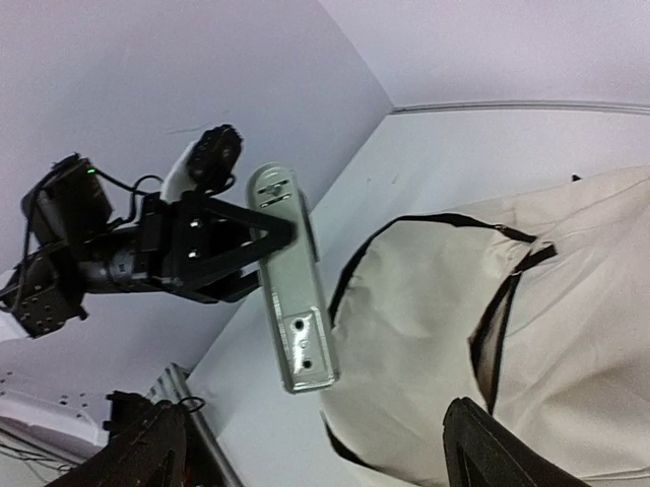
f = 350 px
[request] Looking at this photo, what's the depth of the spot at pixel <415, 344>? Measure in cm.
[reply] 34.2 cm.
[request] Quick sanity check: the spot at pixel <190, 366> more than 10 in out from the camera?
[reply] Yes.
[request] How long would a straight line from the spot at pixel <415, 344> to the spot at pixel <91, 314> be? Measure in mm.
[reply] 526 mm.
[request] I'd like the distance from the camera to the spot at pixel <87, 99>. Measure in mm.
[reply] 442 mm.
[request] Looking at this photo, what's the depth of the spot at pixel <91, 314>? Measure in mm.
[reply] 517 mm.
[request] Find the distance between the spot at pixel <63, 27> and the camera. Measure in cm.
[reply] 38.1 cm.
